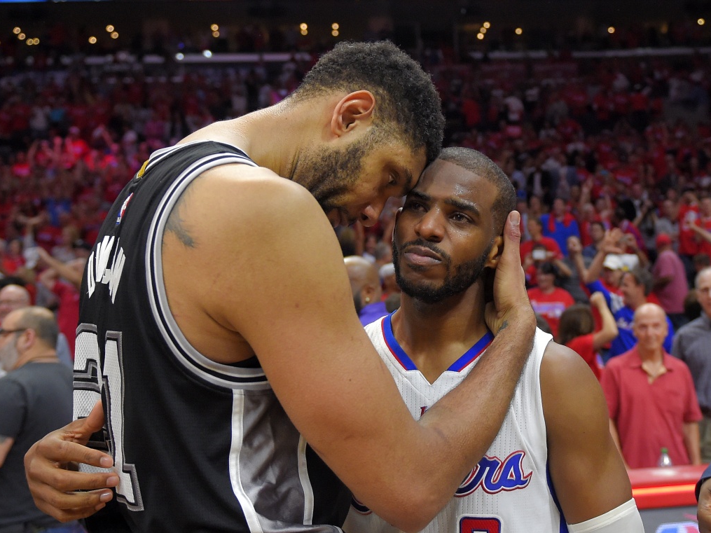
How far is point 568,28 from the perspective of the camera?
61.5 feet

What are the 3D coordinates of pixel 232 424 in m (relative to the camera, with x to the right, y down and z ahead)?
(-0.22, 0.28, 1.30)

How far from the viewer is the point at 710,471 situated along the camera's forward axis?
2233mm

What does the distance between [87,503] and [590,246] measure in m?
7.81

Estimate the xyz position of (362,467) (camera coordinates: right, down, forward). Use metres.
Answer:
(0.01, 0.34, 1.24)

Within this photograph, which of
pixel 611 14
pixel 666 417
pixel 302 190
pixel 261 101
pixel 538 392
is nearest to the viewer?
pixel 302 190

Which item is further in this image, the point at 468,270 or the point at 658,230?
the point at 658,230

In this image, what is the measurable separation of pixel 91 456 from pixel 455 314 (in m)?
0.98

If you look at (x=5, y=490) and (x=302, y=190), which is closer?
(x=302, y=190)

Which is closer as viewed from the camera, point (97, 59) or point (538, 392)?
point (538, 392)

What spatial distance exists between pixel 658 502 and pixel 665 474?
0.76 ft

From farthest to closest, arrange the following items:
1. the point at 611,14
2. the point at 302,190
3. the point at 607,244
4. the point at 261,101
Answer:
the point at 611,14 → the point at 261,101 → the point at 607,244 → the point at 302,190

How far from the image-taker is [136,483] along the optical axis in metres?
1.35

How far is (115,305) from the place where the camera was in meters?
1.35

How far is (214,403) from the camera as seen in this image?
4.23 ft

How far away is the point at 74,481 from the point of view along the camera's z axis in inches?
56.9

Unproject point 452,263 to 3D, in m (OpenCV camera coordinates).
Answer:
(0.24, -0.01, 1.83)

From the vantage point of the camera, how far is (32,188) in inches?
431

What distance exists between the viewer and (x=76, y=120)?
47.1ft

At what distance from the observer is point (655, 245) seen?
940cm

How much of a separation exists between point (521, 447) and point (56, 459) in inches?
41.4

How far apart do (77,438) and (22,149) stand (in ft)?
45.2

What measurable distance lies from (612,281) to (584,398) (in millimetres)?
5042
